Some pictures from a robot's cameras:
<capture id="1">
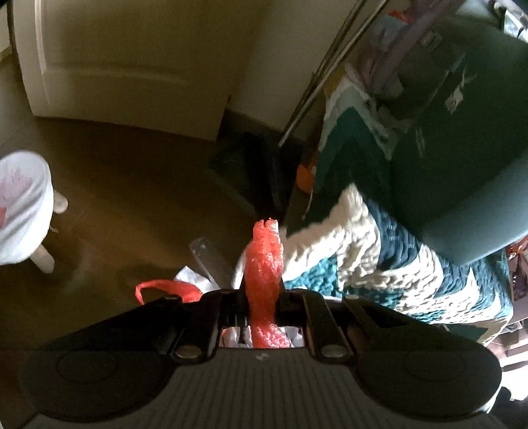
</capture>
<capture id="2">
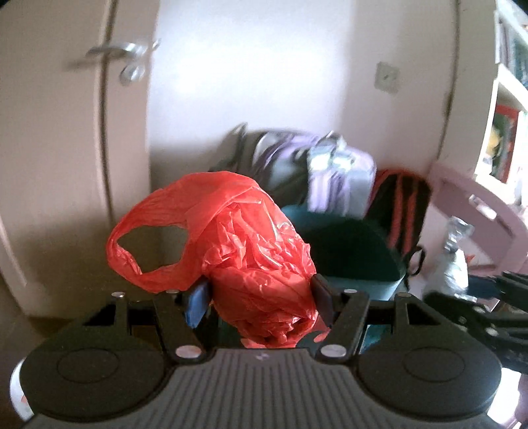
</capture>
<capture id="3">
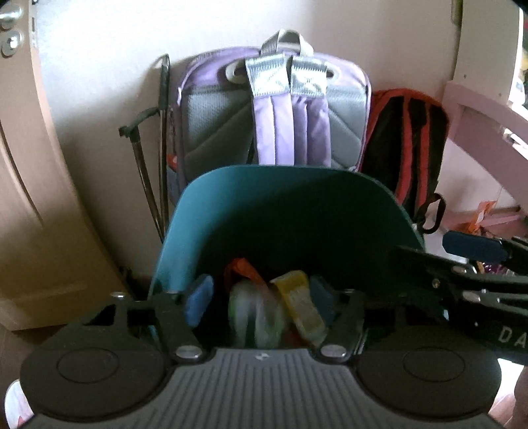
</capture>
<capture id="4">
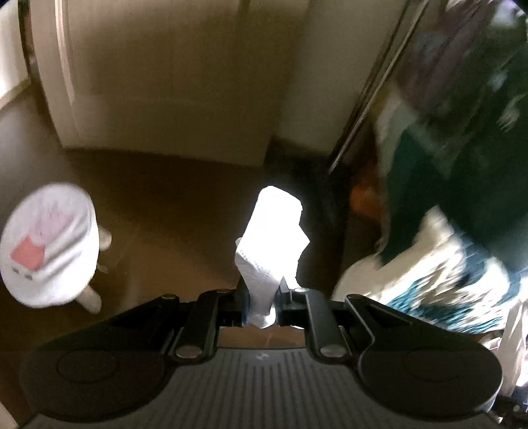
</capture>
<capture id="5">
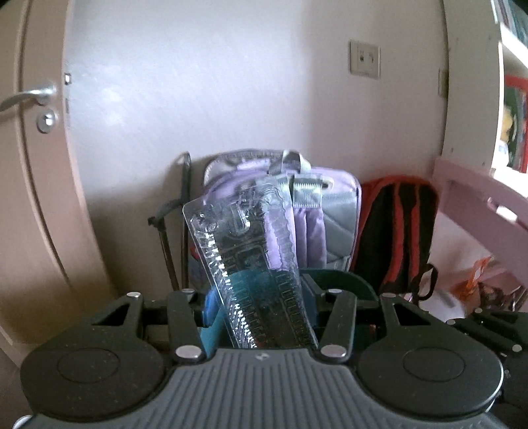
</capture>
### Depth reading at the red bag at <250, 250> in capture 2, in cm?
13.0 cm.

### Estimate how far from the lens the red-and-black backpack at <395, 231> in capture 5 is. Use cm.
56.2 cm.

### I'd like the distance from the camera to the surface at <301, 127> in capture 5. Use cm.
53.4 cm.

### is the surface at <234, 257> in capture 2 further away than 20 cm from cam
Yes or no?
No.

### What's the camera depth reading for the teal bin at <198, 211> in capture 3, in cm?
26.1 cm.

